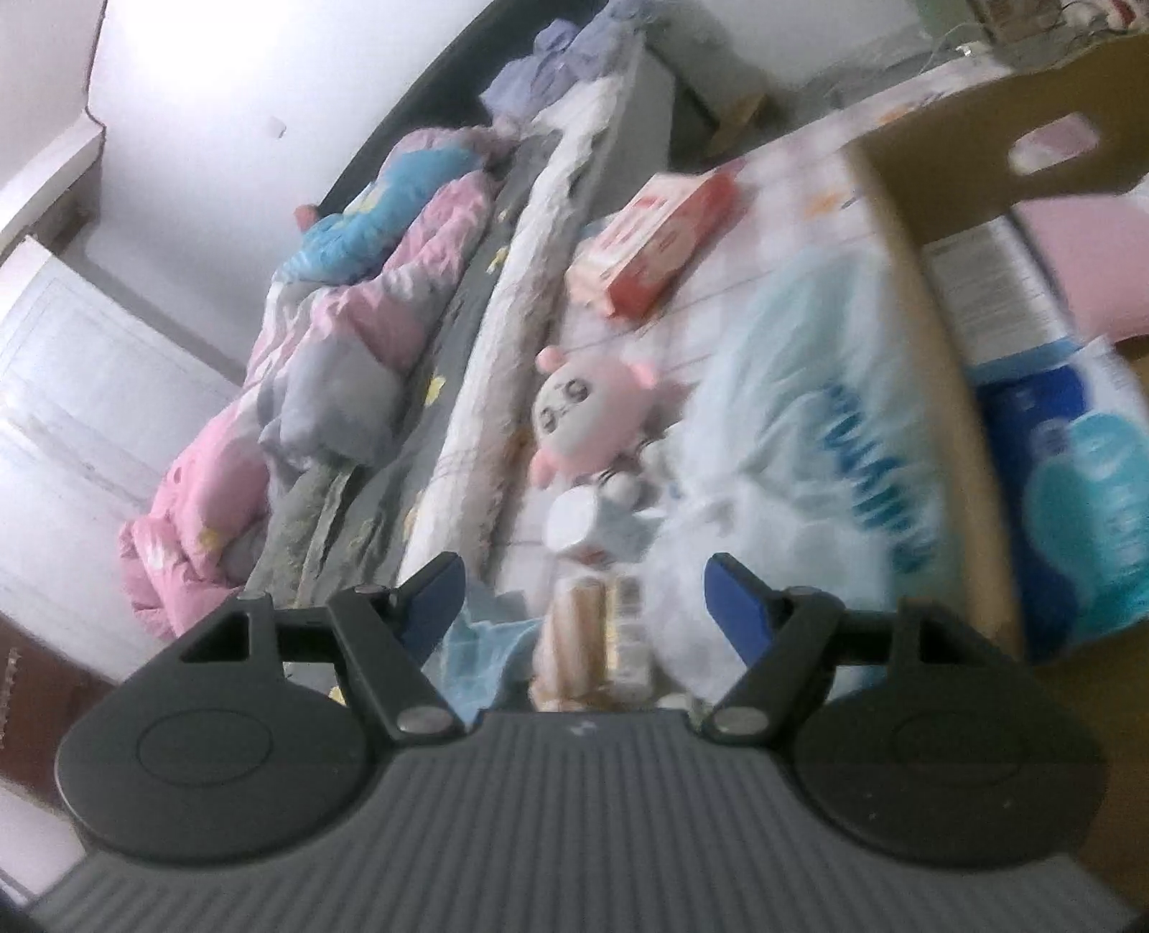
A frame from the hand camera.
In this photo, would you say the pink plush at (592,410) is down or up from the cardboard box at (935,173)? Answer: Down.
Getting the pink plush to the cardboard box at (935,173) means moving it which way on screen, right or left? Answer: Right.
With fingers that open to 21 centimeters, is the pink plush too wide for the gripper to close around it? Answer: Nope.
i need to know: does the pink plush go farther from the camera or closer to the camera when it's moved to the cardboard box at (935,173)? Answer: Closer.
